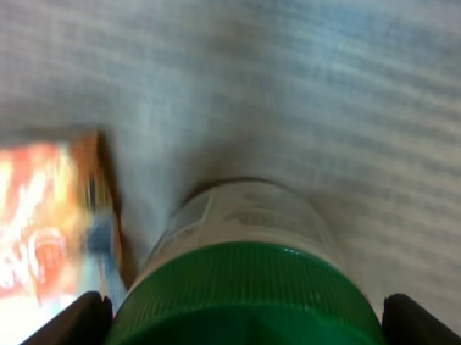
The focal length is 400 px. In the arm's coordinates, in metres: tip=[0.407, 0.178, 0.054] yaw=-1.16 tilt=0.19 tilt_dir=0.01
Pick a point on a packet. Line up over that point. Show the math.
Packet: at (12, 202)
Going straight down, the gripper lands at: (247, 222)
Offset right in the image: about -0.071 m
Offset up in the image: about 0.018 m
Image right, in the arm's axes = (cos(yaw), sin(yaw)) = (cos(-1.16), sin(-1.16)) = (0.399, -0.917)
Image up, in the arm's axes = (-sin(yaw), cos(yaw)) = (0.917, 0.399)
Move = offset right * image right + offset up * image up = -0.071 * (0.399, -0.917) + 0.018 * (0.917, 0.399) = (-0.012, 0.072) m
Goal = tip + move = (0.407, 0.178) + (-0.012, 0.072) = (0.395, 0.250) m
Length of the move = sqrt((-0.012)^2 + 0.072^2) = 0.073 m
Lined up to begin with (within 0.02 m)? 0.073 >= 0.02, so no
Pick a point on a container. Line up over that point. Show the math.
Container: at (245, 317)
Going straight down, the gripper lands at: (247, 222)
Offset right in the image: about -0.003 m
Offset up in the image: about 0.019 m (measured in the arm's xy plane; from this camera angle, the point appears below the landing spot)
Image right, in the arm's axes = (cos(yaw), sin(yaw)) = (cos(-1.16), sin(-1.16)) = (0.399, -0.917)
Image up, in the arm's axes = (-sin(yaw), cos(yaw)) = (0.917, 0.399)
Move = offset right * image right + offset up * image up = -0.003 * (0.399, -0.917) + 0.019 * (0.917, 0.399) = (0.016, 0.010) m
Goal = tip + move = (0.407, 0.178) + (0.016, 0.010) = (0.423, 0.188) m
Length of the move = sqrt(0.016^2 + 0.010^2) = 0.019 m
Lined up to begin with (within 0.02 m)? 0.019 < 0.02, so yes
